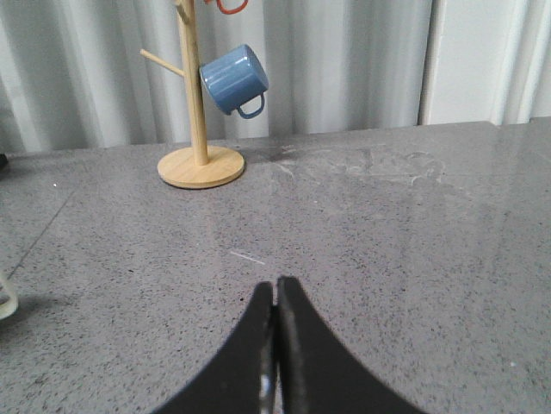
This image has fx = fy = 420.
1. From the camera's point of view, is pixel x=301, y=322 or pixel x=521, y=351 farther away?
pixel x=521, y=351
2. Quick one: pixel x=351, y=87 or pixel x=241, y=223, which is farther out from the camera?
pixel x=351, y=87
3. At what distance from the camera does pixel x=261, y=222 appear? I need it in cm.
~48.6 centimeters
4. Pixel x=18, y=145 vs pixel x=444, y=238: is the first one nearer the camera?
no
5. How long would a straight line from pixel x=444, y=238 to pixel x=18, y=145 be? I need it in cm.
~68.1 centimeters
